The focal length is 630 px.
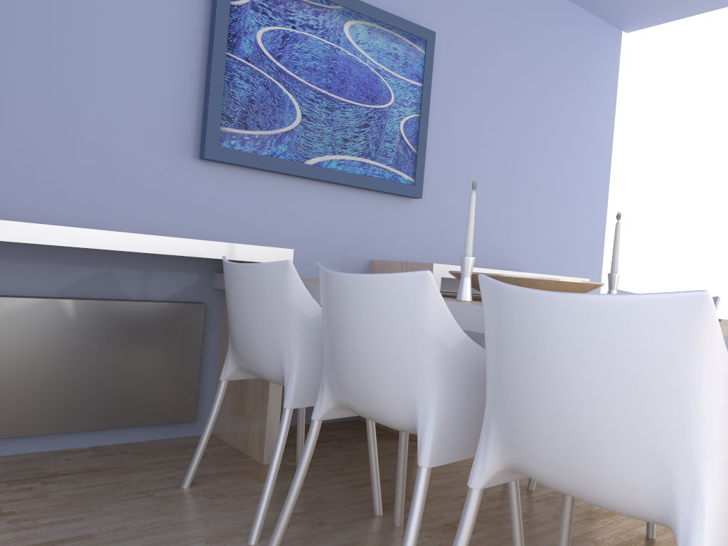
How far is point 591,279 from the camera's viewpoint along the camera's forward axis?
4.57m

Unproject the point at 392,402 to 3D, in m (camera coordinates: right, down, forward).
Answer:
(0.06, 0.30, 1.45)

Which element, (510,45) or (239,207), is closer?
(239,207)

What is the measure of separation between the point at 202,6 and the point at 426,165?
1.44 meters

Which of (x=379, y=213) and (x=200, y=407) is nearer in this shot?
(x=200, y=407)

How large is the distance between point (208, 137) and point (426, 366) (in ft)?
5.48

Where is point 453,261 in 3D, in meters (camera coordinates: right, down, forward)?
(0.52, -0.06, 3.68)

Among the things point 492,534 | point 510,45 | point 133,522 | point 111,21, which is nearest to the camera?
point 133,522

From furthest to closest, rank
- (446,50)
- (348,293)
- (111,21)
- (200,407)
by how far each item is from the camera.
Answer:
(446,50) → (200,407) → (111,21) → (348,293)

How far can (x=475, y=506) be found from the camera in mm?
1252

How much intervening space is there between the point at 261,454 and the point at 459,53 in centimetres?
248

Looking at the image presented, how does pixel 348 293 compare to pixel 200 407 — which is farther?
pixel 200 407

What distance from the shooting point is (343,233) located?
10.4ft

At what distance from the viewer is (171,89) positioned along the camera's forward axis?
260 cm

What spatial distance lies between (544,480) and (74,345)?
6.09 ft

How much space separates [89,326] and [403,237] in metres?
1.68

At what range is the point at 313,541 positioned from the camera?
5.88ft

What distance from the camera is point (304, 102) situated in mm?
2921

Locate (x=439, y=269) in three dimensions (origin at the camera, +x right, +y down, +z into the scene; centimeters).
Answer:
(35, -2, 297)

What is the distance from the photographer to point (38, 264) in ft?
7.66

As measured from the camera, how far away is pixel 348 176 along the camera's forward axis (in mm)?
3096

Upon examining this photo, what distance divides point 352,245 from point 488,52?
1.52 meters

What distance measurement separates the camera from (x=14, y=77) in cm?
225
